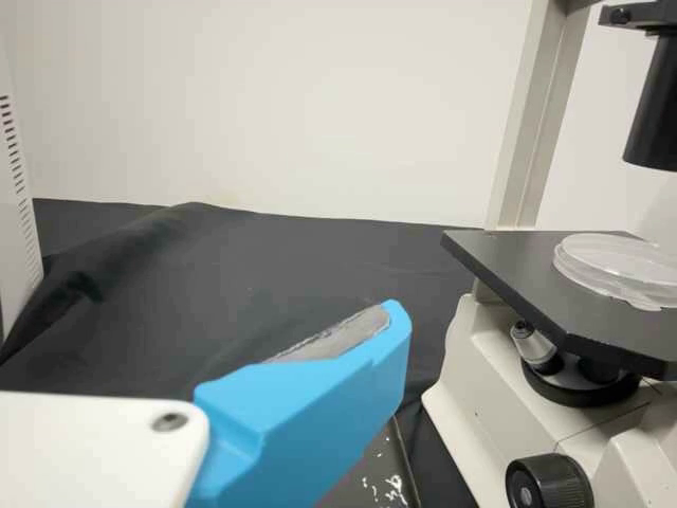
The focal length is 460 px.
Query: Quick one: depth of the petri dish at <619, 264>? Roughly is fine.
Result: 30 centimetres
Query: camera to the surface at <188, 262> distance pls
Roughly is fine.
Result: 73 centimetres
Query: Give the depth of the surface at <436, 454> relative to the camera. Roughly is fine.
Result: 40 centimetres
